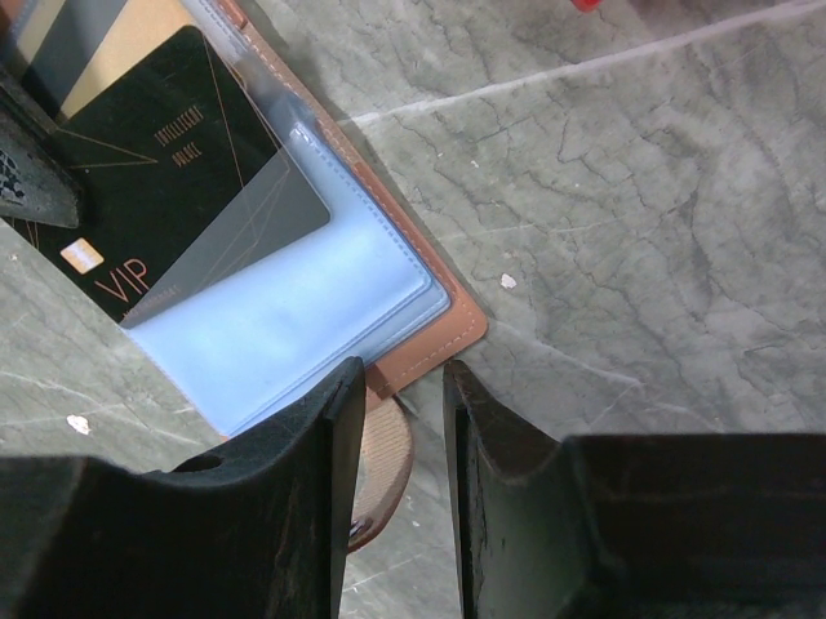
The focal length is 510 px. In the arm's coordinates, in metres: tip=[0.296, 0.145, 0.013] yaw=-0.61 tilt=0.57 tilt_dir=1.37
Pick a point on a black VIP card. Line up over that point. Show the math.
Black VIP card: at (196, 194)
Where the gripper would land: (412, 362)
Gap right in the image ≈ -0.057 m
Gap up in the image ≈ 0.049 m
Image right, in the arm's axes = (cos(yaw), sin(yaw)) = (cos(-0.61), sin(-0.61)) = (0.820, -0.573)
Image up, in the arm's axes = (-sin(yaw), cos(yaw)) = (0.573, 0.820)
Move = gap right × image right + gap up × image up = -0.057 × (0.820, -0.573) + 0.049 × (0.573, 0.820) = (-0.019, 0.073) m
Goal = tip + move = (0.296, 0.145) + (-0.019, 0.073) = (0.277, 0.218) m
Length of the move = √((-0.019)² + 0.073²) = 0.075 m
Lined up before the move (within 0.02 m)? 0.075 ≥ 0.02, so no
